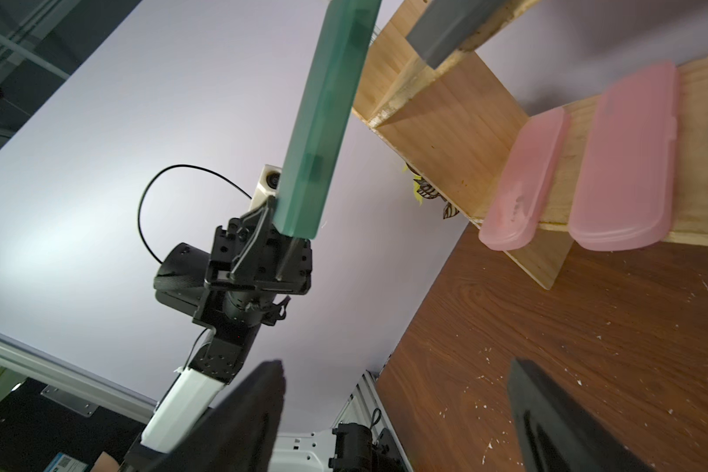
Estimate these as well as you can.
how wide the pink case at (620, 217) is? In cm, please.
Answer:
8.0
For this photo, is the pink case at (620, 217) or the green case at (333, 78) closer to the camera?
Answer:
green case
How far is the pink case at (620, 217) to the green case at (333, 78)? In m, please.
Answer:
0.255
